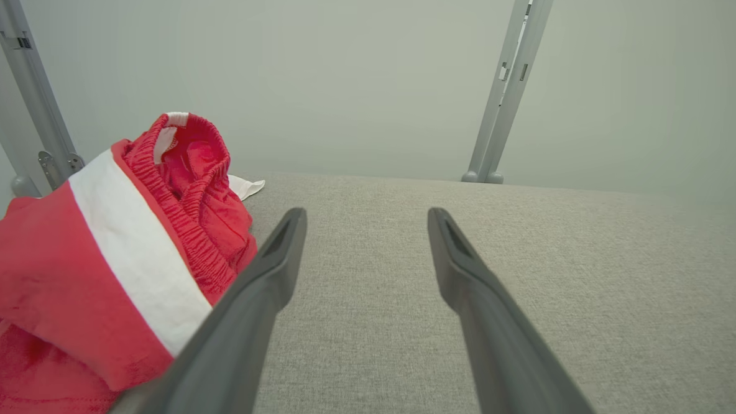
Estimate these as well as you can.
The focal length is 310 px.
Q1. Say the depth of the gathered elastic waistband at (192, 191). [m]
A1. approx. 0.212m

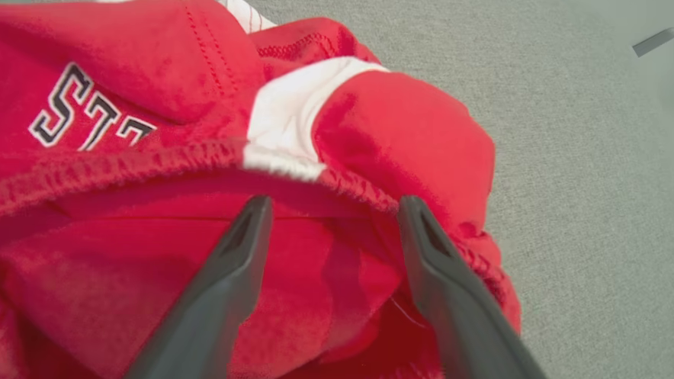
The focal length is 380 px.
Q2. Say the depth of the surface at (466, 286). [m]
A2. approx. 0.077m

